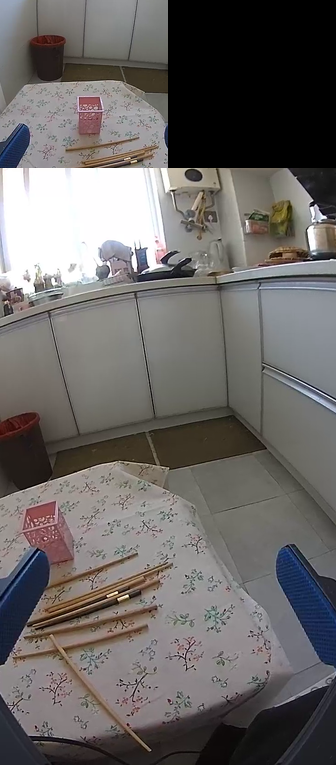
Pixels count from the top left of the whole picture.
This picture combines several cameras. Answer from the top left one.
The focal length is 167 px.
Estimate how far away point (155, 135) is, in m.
0.52
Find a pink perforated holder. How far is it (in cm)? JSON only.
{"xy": [89, 118], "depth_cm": 48.0}
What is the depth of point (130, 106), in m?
0.66
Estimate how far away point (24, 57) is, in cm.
108.7
